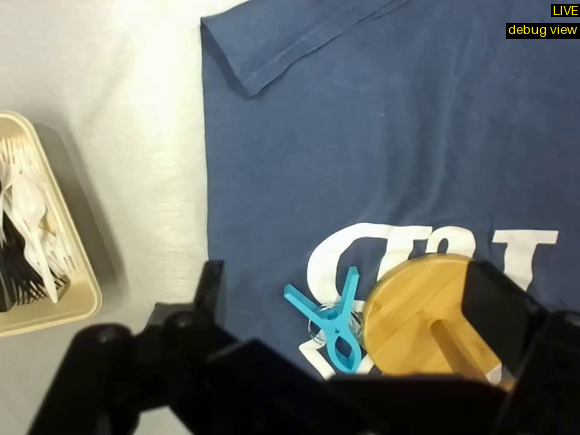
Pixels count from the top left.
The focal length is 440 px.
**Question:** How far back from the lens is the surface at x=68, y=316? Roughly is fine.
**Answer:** 459 millimeters

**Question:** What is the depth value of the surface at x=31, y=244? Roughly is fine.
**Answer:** 461 millimeters

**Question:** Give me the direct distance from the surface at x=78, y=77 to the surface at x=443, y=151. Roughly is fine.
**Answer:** 364 millimeters

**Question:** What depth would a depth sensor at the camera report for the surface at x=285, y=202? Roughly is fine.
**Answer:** 457 millimeters

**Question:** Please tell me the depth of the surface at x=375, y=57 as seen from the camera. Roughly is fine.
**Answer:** 416 millimeters

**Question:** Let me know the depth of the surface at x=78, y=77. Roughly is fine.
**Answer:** 423 millimeters

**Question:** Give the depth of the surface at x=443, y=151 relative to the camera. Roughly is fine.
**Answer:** 443 millimeters

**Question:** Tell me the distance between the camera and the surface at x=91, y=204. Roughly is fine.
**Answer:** 465 millimeters

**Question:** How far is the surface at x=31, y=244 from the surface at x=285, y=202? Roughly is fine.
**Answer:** 279 millimeters

